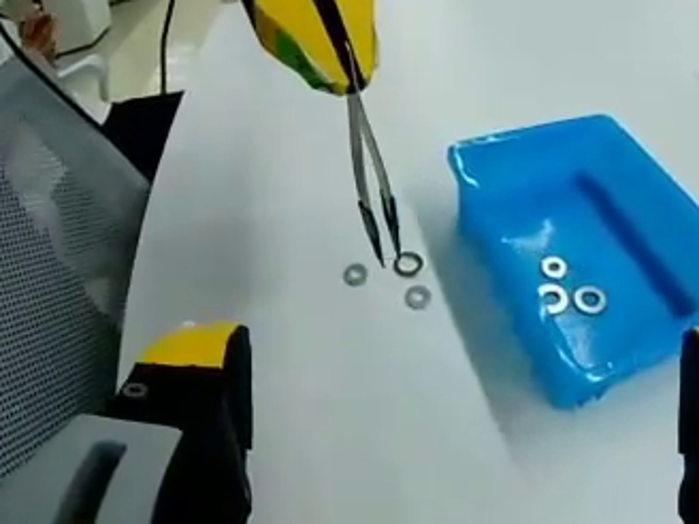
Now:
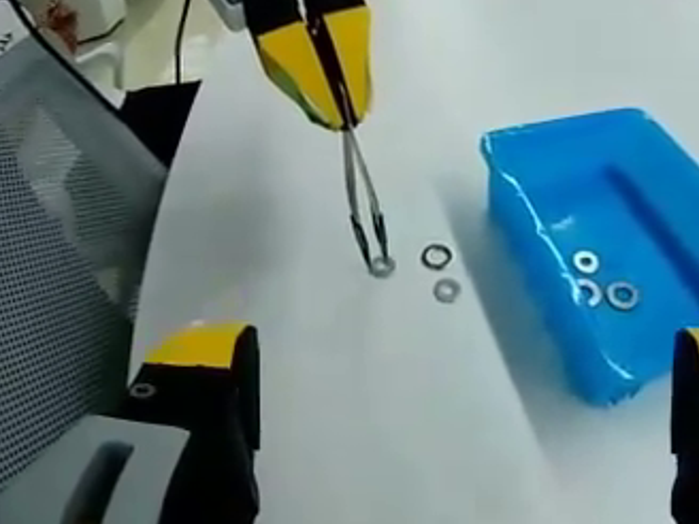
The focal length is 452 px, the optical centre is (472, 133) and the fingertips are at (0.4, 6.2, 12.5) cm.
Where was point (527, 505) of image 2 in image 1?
[501, 507]
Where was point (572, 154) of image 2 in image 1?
[541, 161]
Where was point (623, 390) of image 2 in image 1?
[589, 393]
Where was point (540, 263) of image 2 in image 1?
[508, 269]
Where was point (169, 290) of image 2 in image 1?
[155, 302]
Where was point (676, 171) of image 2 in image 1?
[643, 177]
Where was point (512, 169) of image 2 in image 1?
[481, 177]
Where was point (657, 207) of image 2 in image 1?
[626, 212]
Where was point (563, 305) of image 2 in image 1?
[531, 311]
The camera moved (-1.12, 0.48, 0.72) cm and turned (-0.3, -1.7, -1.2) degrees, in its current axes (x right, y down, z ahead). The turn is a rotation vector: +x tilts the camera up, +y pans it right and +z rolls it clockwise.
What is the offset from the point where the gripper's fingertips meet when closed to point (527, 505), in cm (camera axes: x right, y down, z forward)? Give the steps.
Same point in image 1: (501, 507)
Lens distortion: too large to triangulate
Depth by eye ≈ 14.4 cm
Right of the camera ≈ 2.4 cm
Down from the camera ≈ 16.1 cm
Offset = (right, down, depth) - fingertips = (2.4, 16.1, 14.4) - (0.4, 6.2, 12.5) = (2.0, 9.9, 1.9) cm
If I closed now, would that point be between the fingertips? no
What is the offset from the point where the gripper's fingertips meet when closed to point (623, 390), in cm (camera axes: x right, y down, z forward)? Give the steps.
Same point in image 1: (589, 393)
Lens distortion: too large to triangulate
Depth by eye ≈ 15.7 cm
Right of the camera ≈ 6.2 cm
Down from the camera ≈ 10.7 cm
Offset = (right, down, depth) - fingertips = (6.2, 10.7, 15.7) - (0.4, 6.2, 12.5) = (5.8, 4.5, 3.2) cm
If I closed now, would that point be between the fingertips? no
